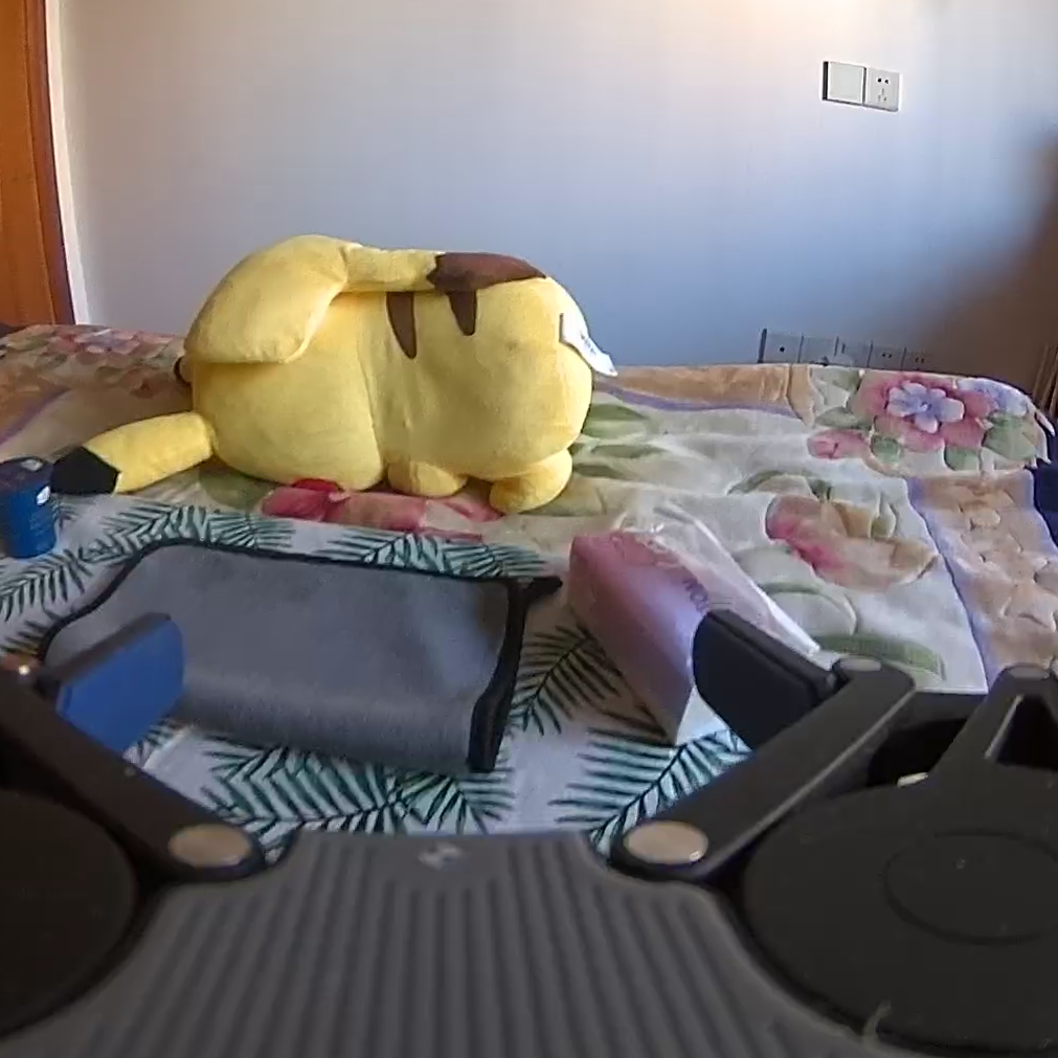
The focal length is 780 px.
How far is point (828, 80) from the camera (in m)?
1.333
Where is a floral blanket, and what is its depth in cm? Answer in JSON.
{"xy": [871, 498], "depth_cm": 67.9}
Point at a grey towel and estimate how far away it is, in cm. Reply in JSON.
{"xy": [313, 654], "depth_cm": 46.8}
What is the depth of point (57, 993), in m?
0.037
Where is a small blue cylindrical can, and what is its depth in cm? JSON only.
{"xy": [10, 489], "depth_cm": 55.0}
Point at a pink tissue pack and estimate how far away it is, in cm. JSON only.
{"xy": [638, 592], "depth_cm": 45.3}
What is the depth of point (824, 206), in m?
1.445
